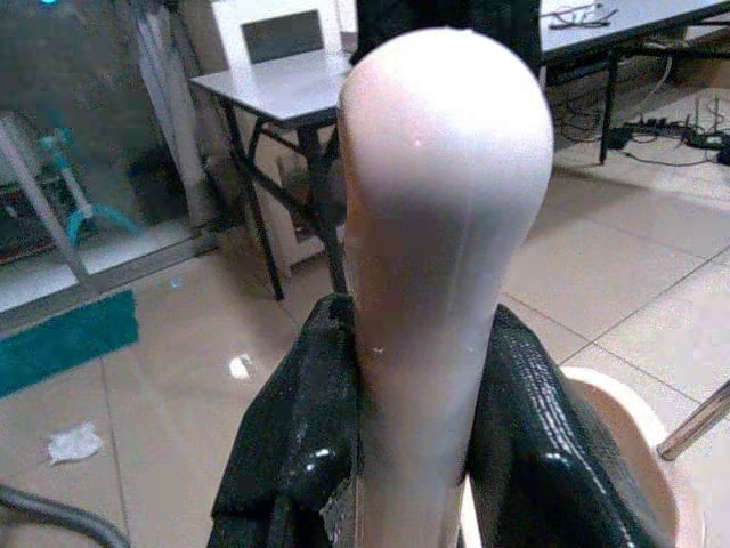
(1) quick q: the spot at (502, 317) under 16 centimeters from the cam? True or false?
Solution: true
(2) What's the range from the camera to the spot at (412, 450)? Answer in a sentence.
Solution: I'd say 7.0 centimeters.
(3) Which is at a greater distance from the camera, the spot at (111, 516) or the spot at (656, 438)? Tell me briefly.
Solution: The spot at (111, 516), I'd say.
(4) Which of these is closer to the viewer: the spot at (423, 459) or the spot at (138, 506)? Answer in a sentence.
Solution: It's the spot at (423, 459).
(5) What distance separates the spot at (586, 29) from the camera? Tell me briefly.
Solution: Looks like 89.0 centimeters.
